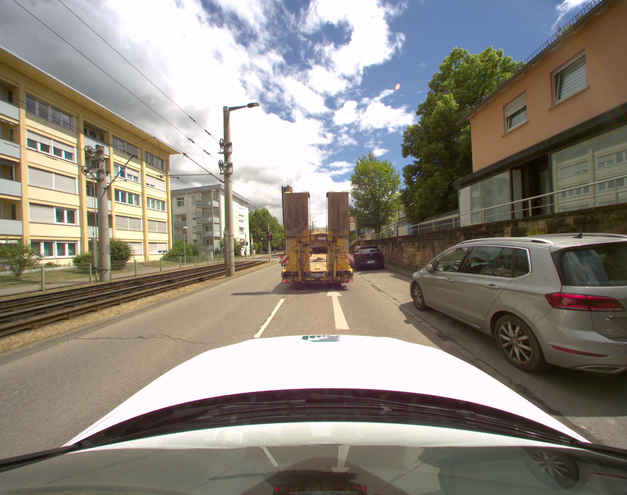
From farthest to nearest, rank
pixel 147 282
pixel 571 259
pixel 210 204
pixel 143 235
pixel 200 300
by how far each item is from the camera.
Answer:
pixel 210 204 > pixel 143 235 > pixel 147 282 > pixel 200 300 > pixel 571 259

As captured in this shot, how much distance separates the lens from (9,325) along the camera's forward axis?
16.4 feet

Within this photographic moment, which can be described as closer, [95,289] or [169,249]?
[95,289]

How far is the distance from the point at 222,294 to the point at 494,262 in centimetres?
731

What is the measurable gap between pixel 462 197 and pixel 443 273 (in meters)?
10.4

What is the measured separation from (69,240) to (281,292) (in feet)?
73.2

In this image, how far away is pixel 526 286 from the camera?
8.86 ft

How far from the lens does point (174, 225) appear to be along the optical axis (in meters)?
48.2

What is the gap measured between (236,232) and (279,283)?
43.6 meters

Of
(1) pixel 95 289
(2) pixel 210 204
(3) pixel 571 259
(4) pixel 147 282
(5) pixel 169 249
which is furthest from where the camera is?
(2) pixel 210 204

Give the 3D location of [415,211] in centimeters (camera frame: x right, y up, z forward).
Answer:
(714, 249, 1709)

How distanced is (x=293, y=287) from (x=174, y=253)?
74.3 ft

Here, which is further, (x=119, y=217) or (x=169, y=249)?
(x=169, y=249)

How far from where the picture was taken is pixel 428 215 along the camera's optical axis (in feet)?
55.1

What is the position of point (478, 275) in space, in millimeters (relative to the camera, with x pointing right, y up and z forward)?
(2405, -433, 3517)

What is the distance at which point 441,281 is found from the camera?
14.3ft

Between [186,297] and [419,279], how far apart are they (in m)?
6.86

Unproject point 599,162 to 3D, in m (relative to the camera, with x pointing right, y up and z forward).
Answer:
(8.13, 2.40, 6.77)

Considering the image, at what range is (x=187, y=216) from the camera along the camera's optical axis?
47.1 meters

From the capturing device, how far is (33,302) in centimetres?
791

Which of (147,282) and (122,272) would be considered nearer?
(147,282)

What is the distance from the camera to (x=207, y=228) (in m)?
46.2

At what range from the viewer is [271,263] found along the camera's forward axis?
23.4 meters
